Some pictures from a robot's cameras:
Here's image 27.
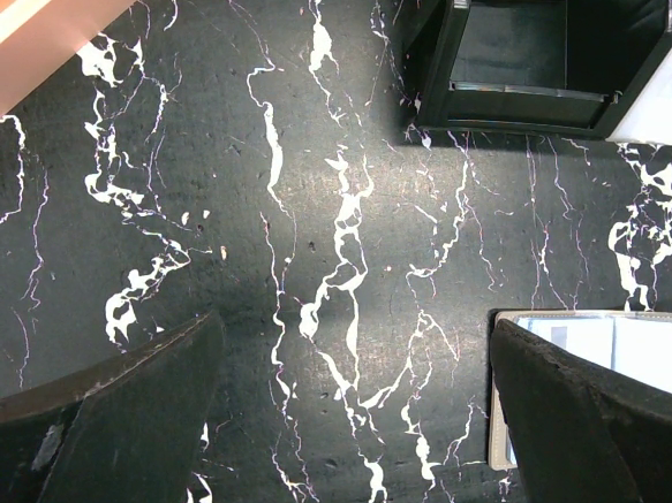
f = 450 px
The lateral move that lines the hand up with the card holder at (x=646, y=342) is 18.8 centimeters right.
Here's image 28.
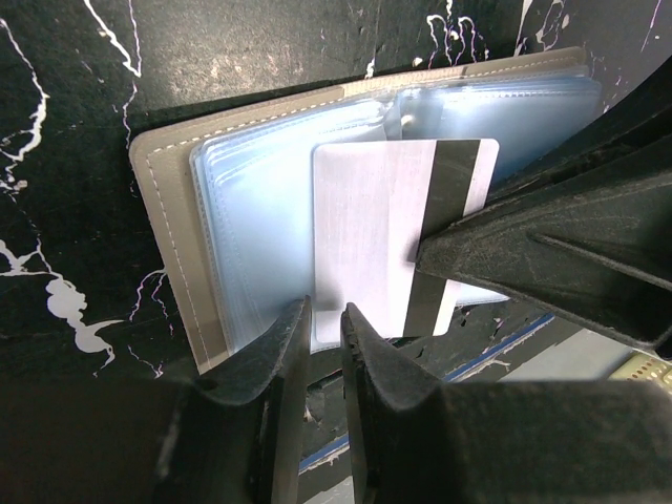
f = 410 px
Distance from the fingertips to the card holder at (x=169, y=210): 6.7 centimeters.
